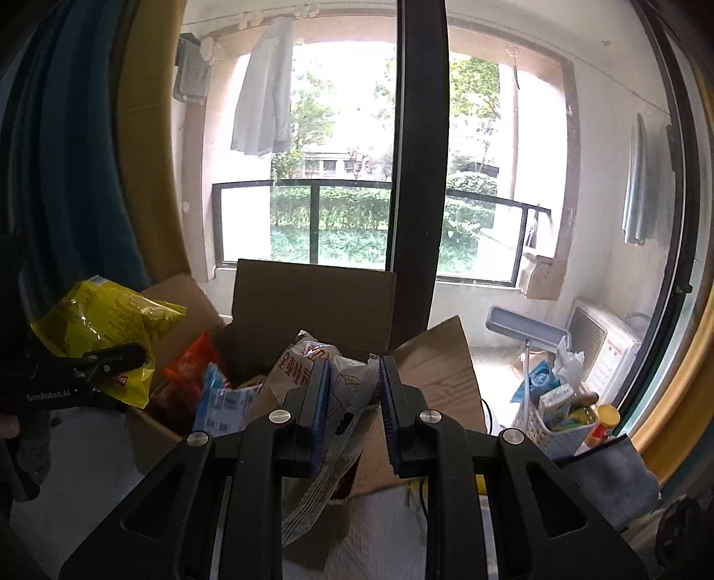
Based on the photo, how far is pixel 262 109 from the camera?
92.1 centimetres

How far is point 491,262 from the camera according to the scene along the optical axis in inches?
74.03

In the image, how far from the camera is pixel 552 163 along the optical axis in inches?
56.64

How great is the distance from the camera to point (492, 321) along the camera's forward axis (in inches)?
14.77

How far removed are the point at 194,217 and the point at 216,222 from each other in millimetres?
186

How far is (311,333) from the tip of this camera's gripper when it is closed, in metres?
0.282

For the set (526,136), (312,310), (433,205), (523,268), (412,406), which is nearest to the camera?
(412,406)

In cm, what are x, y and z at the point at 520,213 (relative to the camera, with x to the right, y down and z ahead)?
(123.6, -58.3, 169.6)

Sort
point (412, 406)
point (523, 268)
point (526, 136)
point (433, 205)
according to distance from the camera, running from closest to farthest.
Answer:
point (412, 406) < point (433, 205) < point (526, 136) < point (523, 268)

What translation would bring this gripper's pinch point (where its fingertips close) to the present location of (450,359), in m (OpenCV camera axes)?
(0.098, 0.032, 0.129)

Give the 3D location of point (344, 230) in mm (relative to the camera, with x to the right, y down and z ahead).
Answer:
(-53, -406, 1795)

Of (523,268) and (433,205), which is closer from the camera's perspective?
(433,205)

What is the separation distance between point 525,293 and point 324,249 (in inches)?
59.27

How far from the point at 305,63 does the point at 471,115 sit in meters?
1.130

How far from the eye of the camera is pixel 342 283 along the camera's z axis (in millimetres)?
396

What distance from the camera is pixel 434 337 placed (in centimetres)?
31.5

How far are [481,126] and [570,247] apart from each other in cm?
109.0

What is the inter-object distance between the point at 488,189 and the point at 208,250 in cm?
206.3

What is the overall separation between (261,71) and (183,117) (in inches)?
34.42

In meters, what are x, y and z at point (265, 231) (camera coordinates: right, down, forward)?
(-0.617, -0.426, 1.842)

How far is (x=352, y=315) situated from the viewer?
391mm

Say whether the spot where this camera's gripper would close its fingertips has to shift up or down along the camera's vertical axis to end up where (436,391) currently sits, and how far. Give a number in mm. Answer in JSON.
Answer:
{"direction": "down", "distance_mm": 55}

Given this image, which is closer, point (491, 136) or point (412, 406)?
point (412, 406)

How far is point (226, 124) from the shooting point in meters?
1.489

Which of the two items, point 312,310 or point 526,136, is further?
point 526,136

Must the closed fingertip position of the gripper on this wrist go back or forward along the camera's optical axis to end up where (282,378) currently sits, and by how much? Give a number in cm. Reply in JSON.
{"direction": "forward", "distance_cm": 2.8}

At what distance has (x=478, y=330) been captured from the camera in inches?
76.73
